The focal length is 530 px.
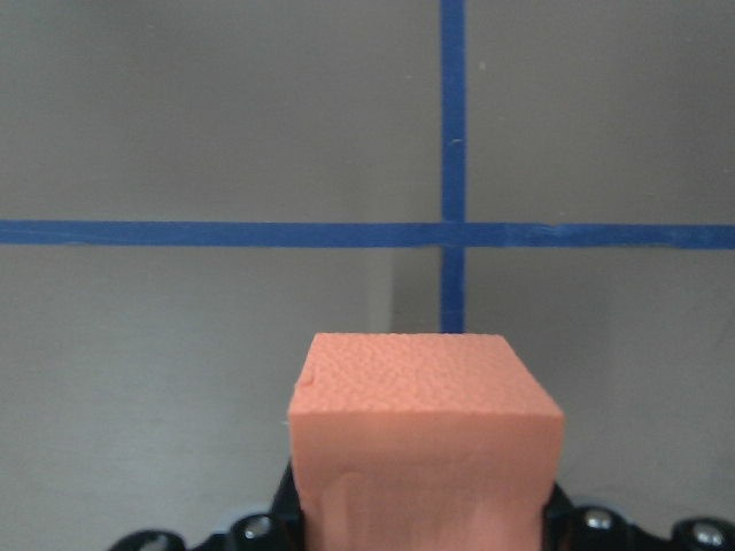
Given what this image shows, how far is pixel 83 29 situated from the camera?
0.702 feet

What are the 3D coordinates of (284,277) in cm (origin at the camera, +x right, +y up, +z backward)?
(-3.4, 0.0, -21.7)

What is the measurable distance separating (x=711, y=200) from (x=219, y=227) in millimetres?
197

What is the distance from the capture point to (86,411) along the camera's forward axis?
0.221 metres

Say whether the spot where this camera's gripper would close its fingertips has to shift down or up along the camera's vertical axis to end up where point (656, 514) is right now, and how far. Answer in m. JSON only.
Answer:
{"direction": "down", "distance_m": 0.040}

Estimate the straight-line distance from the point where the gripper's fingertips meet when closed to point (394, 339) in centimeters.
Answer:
4.0

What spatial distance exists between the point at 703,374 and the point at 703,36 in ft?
0.440

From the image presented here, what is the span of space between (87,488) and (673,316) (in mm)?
251

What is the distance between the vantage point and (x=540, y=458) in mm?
123

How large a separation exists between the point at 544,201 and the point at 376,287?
7.6cm

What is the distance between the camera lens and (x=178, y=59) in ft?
0.700

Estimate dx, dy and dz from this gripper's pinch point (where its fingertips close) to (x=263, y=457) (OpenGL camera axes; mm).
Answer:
(-56, -17, -60)

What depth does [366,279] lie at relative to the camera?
0.216m

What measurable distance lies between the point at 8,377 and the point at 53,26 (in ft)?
0.477

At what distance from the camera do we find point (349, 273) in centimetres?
21.6

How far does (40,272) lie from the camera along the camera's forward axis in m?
0.220

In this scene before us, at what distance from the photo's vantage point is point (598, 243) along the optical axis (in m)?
0.213

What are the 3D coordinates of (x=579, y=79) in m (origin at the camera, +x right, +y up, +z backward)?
(0.083, 0.078, -0.210)

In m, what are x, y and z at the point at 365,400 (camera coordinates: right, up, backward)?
(-0.001, -0.028, -0.124)

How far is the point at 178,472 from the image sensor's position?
22.2cm

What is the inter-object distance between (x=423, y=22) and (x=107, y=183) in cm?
14.2

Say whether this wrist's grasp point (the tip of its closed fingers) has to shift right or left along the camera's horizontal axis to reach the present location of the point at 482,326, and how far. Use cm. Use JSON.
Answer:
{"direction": "right", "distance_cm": 3.4}
